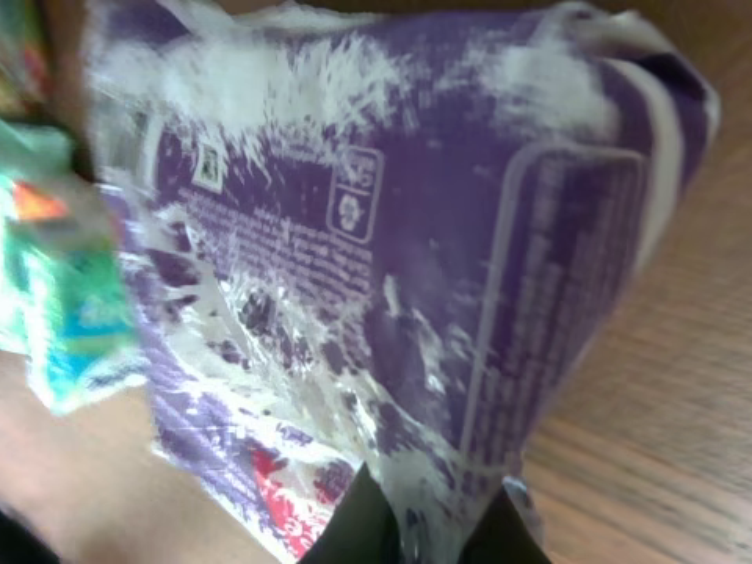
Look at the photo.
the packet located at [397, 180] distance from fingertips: 5 cm
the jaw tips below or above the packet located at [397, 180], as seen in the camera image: below
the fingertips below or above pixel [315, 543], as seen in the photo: above
